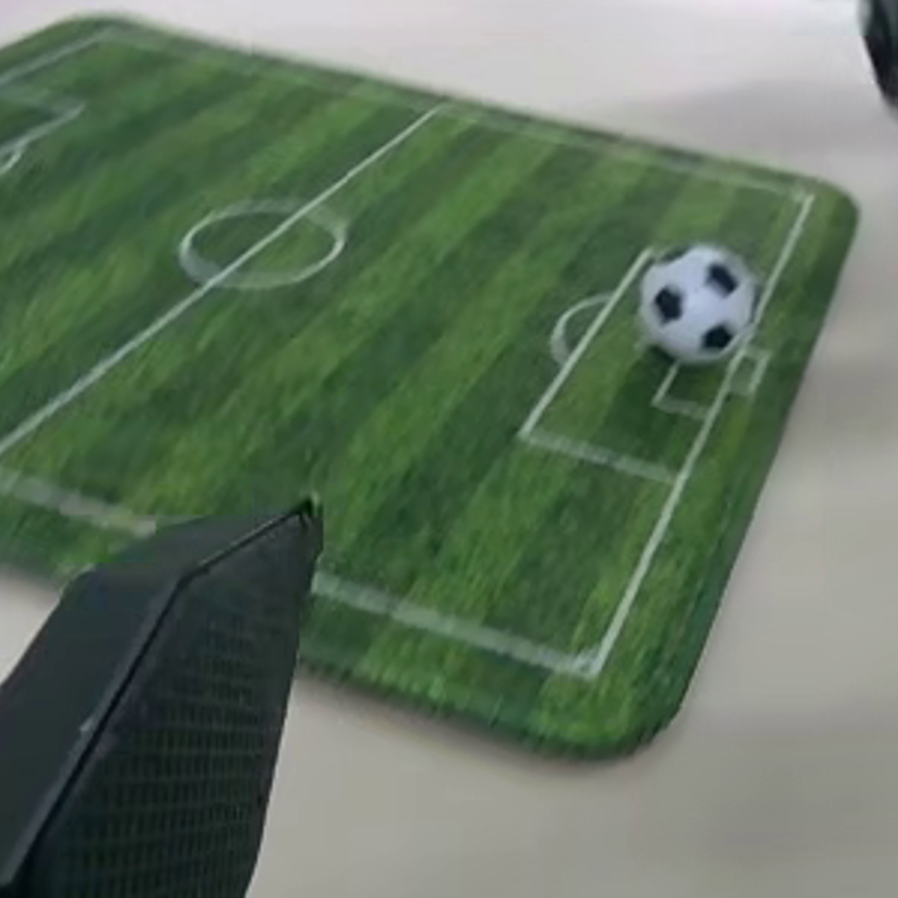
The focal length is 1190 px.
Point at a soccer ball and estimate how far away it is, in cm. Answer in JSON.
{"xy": [698, 294], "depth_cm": 21.7}
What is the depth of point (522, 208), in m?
0.270
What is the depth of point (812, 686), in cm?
16.5
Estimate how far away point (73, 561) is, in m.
0.169
